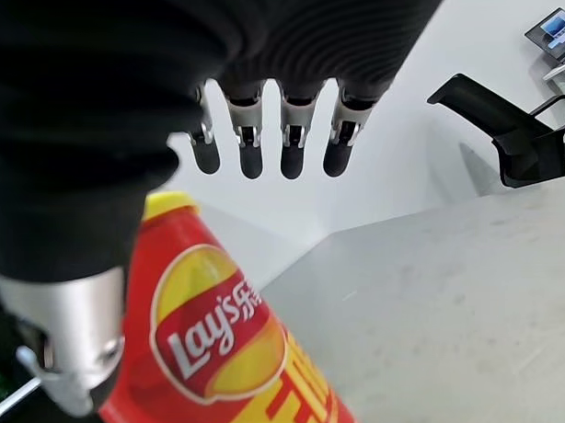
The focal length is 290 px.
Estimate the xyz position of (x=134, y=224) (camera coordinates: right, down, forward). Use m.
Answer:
(-0.032, 0.003, 0.061)

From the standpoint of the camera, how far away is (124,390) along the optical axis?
0.073 metres

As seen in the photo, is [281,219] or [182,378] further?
[281,219]

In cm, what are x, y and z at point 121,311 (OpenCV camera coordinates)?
(-4.0, 2.4, 6.9)

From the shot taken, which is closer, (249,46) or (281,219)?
(249,46)

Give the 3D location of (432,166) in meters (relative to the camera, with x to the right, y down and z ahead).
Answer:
(0.430, -0.126, 0.864)

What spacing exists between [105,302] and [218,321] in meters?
0.029

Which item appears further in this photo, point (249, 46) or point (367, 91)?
point (367, 91)

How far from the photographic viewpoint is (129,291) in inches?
2.95

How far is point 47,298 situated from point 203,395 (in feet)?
0.144

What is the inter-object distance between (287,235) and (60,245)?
682 mm

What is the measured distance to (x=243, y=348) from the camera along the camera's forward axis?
0.079 metres

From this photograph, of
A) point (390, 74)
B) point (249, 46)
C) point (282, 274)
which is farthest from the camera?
point (282, 274)

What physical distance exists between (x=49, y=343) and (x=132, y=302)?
19 millimetres

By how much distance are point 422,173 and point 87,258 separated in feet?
3.006

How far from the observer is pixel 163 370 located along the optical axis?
7.3 cm

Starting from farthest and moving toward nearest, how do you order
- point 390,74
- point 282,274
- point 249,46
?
point 282,274, point 390,74, point 249,46

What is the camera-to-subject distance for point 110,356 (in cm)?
6.8

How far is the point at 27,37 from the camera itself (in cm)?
4.0

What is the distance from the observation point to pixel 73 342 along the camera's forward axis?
0.204 ft

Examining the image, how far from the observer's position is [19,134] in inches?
1.75

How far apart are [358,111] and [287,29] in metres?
0.074

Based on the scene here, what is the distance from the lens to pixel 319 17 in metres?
0.064
